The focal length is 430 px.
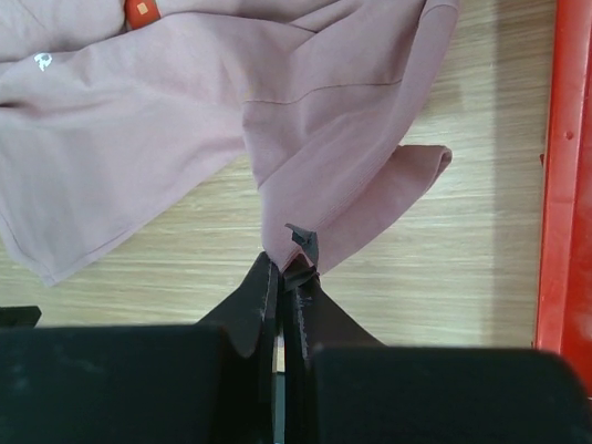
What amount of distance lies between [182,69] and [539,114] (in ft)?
0.779

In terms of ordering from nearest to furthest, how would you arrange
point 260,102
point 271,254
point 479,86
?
point 271,254, point 479,86, point 260,102

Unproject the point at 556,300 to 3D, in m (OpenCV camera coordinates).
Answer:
(0.135, 0.041, 0.226)

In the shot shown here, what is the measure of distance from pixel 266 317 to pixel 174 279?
0.369 meters

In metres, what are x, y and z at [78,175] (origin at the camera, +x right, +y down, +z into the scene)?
(-0.210, -0.045, 0.412)

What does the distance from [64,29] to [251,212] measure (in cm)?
21.0

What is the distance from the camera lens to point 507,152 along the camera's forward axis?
0.273 m

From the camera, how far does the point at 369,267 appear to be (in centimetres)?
34.9

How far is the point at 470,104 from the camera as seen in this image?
26.7 cm

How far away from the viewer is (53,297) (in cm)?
53.0

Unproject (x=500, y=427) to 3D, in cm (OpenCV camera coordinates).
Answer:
(1.4, 1.5, 3.1)

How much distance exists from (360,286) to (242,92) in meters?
0.181

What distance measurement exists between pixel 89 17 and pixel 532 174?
1.108ft

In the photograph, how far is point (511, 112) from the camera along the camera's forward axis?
10.28 inches

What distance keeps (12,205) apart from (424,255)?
0.437 m

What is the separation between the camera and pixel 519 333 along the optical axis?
1.085ft

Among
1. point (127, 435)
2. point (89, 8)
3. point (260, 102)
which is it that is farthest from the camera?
point (89, 8)

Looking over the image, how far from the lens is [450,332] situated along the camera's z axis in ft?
1.152

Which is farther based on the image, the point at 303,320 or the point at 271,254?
the point at 271,254

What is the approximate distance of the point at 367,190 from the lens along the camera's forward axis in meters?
0.201

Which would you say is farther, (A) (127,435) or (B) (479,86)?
(B) (479,86)

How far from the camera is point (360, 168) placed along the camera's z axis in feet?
0.630
